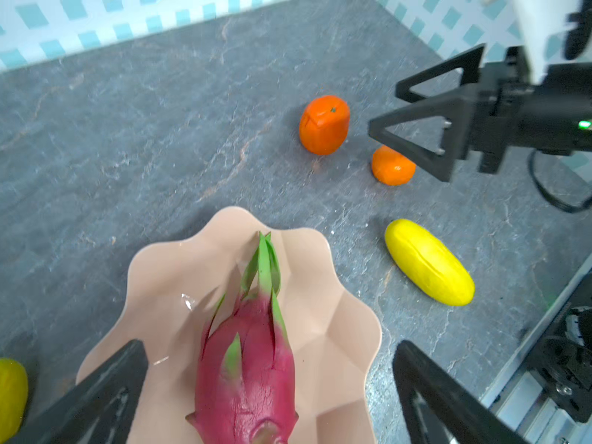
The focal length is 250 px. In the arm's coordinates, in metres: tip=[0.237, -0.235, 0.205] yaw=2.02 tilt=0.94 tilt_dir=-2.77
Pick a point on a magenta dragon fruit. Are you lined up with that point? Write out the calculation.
Magenta dragon fruit: at (251, 369)
Going straight down, the gripper lands at: (249, 353)
Gap right in the picture ≈ 0.002 m
Gap up in the picture ≈ -0.010 m
Picture right, in the arm's axes = (cos(yaw), sin(yaw)) = (cos(2.02), sin(2.02)) = (-0.434, 0.901)
Picture up, in the arm's axes = (-sin(yaw), cos(yaw)) = (-0.901, -0.434)
Move = gap right × picture right + gap up × picture up = 0.002 × (-0.434, 0.901) + (-0.010) × (-0.901, -0.434) = (0.008, 0.006) m
Goal = tip + move = (0.237, -0.235) + (0.008, 0.006) = (0.245, -0.229) m
Length of the move = √(0.008² + 0.006²) = 0.010 m
Lined up (within 0.02 m)? 0.010 < 0.02, so yes
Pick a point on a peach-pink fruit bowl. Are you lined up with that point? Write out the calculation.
Peach-pink fruit bowl: at (331, 307)
Going straight down, the gripper lands at: (249, 353)
Gap right in the picture ≈ 0.089 m
Gap up in the picture ≈ 0.039 m
Picture right, in the arm's axes = (cos(yaw), sin(yaw)) = (cos(2.02), sin(2.02)) = (-0.434, 0.901)
Picture up, in the arm's axes = (-sin(yaw), cos(yaw)) = (-0.901, -0.434)
Move = gap right × picture right + gap up × picture up = 0.089 × (-0.434, 0.901) + 0.039 × (-0.901, -0.434) = (-0.074, 0.063) m
Goal = tip + move = (0.237, -0.235) + (-0.074, 0.063) = (0.163, -0.172) m
Length of the move = √((-0.074)² + 0.063²) = 0.097 m
Lined up (within 0.02 m)? 0.097 ≥ 0.02, so no
